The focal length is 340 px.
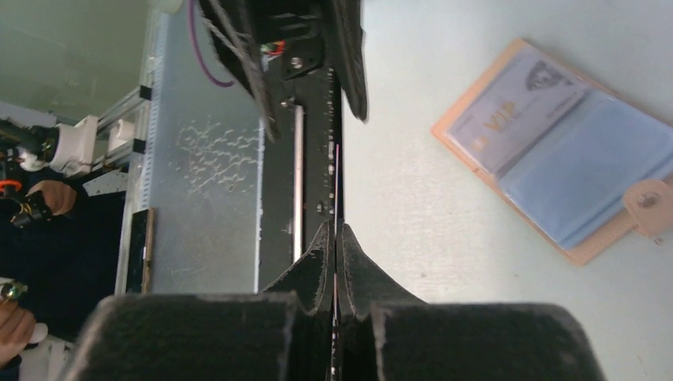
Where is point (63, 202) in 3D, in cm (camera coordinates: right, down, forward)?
(-69.7, 2.9, 85.6)

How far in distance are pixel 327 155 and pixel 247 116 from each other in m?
0.177

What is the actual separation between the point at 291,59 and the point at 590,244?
15.18 inches

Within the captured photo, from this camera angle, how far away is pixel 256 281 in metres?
0.432

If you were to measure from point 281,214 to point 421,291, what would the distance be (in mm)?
199

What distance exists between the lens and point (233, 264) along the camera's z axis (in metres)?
0.467

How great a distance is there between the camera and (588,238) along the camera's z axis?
0.230 m

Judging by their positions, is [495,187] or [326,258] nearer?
[326,258]

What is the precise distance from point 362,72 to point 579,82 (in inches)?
7.53

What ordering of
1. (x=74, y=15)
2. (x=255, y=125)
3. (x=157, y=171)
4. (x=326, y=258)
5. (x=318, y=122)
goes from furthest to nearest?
1. (x=74, y=15)
2. (x=157, y=171)
3. (x=255, y=125)
4. (x=318, y=122)
5. (x=326, y=258)

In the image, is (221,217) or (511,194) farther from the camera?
(221,217)

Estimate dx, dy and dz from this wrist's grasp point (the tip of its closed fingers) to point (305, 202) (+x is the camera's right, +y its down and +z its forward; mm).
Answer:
(-38, -3, 258)

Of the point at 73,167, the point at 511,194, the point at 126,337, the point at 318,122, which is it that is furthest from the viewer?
the point at 73,167

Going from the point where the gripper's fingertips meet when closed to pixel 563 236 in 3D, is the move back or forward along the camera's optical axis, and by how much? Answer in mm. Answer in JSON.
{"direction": "forward", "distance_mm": 86}

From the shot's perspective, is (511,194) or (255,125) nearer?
(511,194)

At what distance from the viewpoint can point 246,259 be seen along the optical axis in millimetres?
453

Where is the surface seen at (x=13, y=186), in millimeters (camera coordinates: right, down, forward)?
(-778, -11, 810)

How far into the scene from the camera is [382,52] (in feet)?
1.227

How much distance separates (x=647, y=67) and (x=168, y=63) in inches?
30.36

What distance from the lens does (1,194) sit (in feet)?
2.606

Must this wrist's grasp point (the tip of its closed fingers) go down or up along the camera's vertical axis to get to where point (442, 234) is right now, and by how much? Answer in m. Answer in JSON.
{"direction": "down", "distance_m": 0.022}

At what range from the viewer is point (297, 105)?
1.444ft

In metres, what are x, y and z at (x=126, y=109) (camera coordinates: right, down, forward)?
(-0.492, -0.187, 0.784)

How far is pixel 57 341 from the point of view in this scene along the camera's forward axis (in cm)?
75.0

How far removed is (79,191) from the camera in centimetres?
93.5

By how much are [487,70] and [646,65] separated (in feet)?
0.344

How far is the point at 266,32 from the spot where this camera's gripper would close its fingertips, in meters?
0.127
